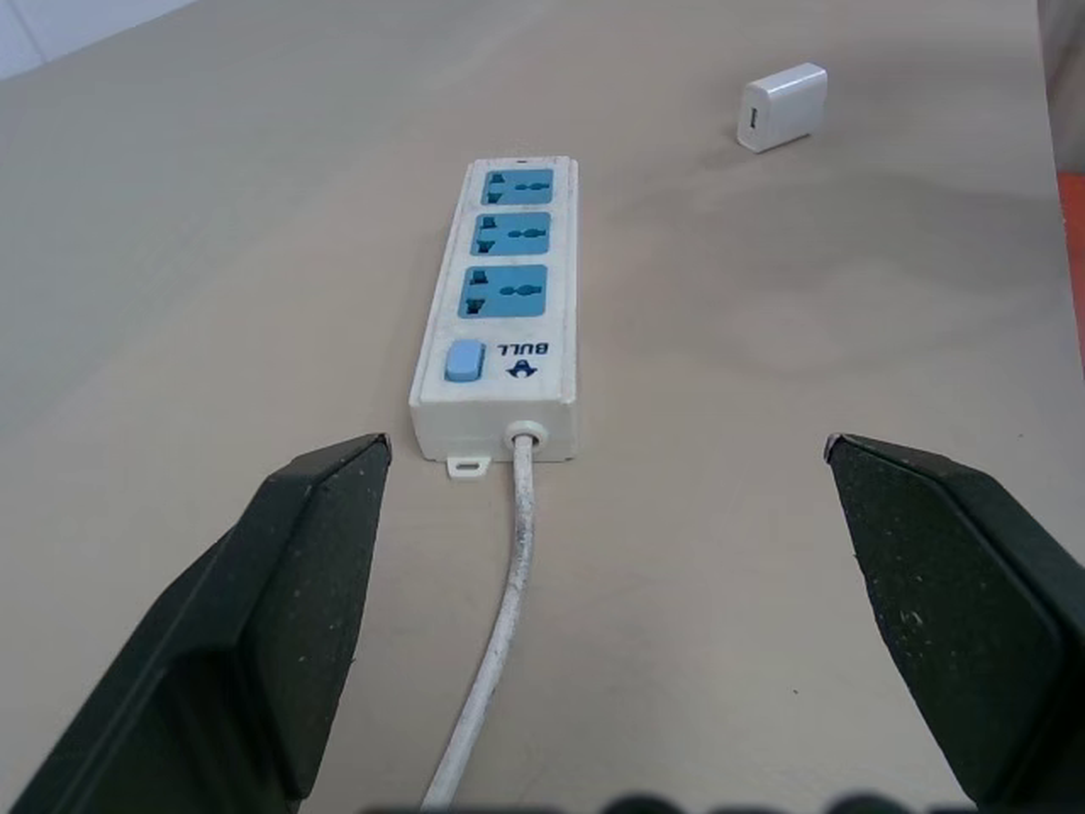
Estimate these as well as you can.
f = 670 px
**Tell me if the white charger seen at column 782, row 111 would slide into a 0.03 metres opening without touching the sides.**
no

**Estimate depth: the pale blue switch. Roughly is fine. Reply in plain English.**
The camera is 0.22 metres from the pale blue switch.

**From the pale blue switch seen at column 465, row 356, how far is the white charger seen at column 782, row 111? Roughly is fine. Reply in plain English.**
Straight line: 0.25 metres.

